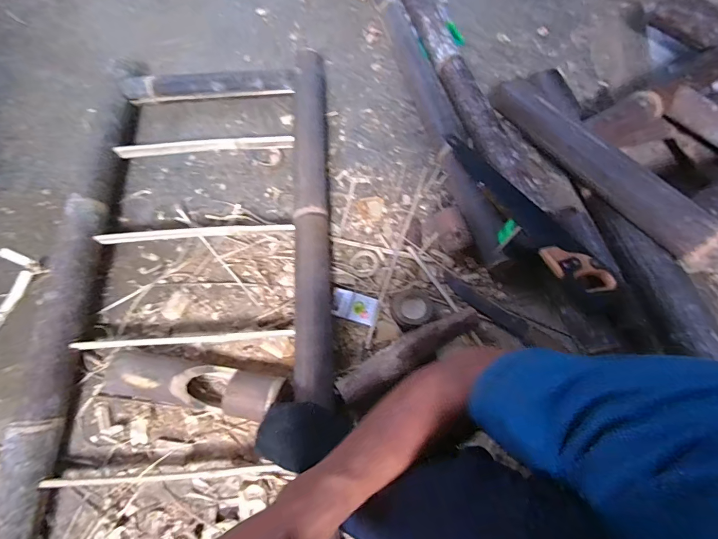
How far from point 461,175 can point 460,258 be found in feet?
0.58

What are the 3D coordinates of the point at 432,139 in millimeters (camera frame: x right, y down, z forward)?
(178, -315, 871)

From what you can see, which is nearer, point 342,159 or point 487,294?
point 487,294

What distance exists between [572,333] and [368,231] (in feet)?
1.47

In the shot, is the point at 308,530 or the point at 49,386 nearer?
the point at 308,530

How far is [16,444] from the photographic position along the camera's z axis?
1.877 ft

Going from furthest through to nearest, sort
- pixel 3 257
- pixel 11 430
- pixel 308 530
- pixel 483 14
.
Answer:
pixel 483 14
pixel 3 257
pixel 11 430
pixel 308 530

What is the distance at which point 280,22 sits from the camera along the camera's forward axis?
39.11 inches

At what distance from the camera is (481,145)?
0.81m

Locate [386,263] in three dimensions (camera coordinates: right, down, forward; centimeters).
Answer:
(5.8, -1.4, 75.7)

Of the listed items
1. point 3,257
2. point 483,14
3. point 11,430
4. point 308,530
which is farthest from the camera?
point 483,14

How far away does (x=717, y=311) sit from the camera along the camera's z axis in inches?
27.65

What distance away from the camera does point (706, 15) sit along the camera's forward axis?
75.0 cm

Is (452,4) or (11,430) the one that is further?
(452,4)

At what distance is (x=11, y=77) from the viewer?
936mm

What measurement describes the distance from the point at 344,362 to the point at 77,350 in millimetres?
489

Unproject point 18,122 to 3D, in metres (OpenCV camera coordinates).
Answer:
(-0.843, -0.364, 0.891)

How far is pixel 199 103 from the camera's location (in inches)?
36.49

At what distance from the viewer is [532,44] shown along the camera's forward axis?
0.97 meters

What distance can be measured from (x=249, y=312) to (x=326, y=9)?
0.91 m

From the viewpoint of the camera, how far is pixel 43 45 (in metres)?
0.98

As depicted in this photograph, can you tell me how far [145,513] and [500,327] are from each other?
0.70m

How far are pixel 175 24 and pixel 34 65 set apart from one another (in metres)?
0.38
